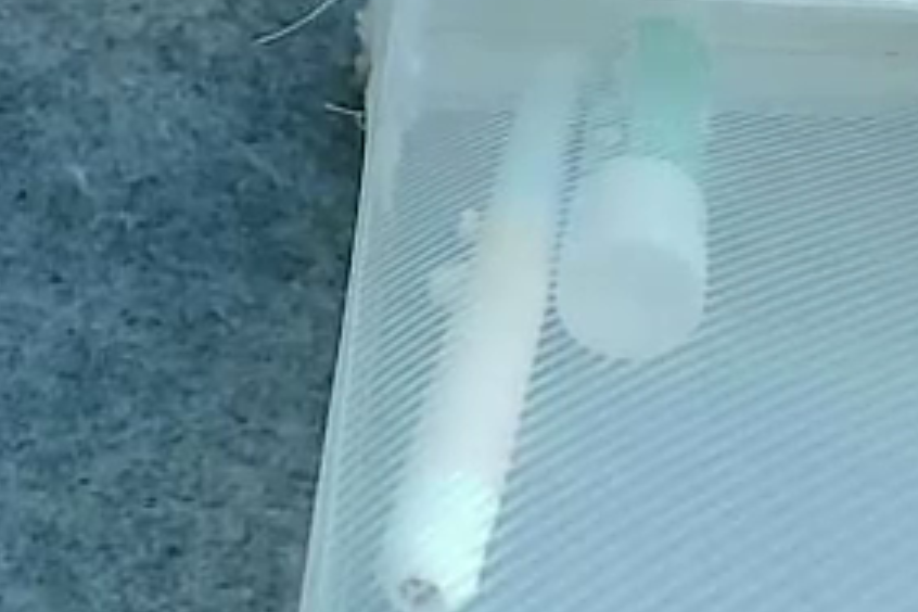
the capped tube grip opening:
2.2cm
range to the capped tube:
26.1cm
